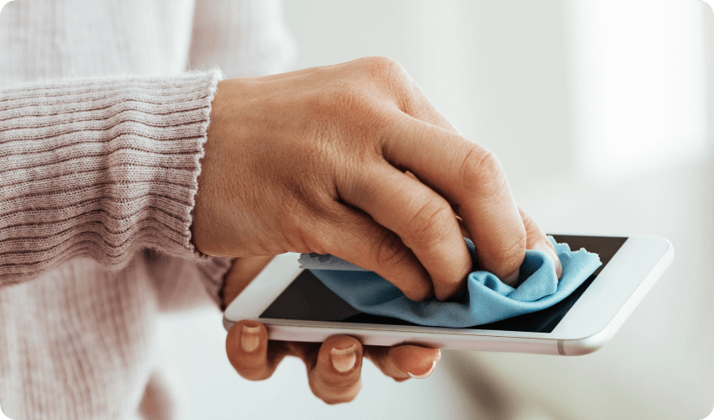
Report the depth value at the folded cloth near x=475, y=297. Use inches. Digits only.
8.7
